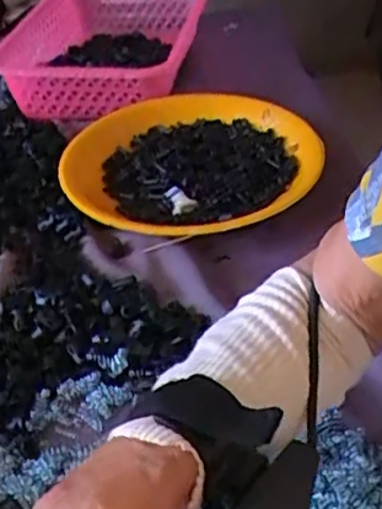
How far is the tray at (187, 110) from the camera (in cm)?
66.2
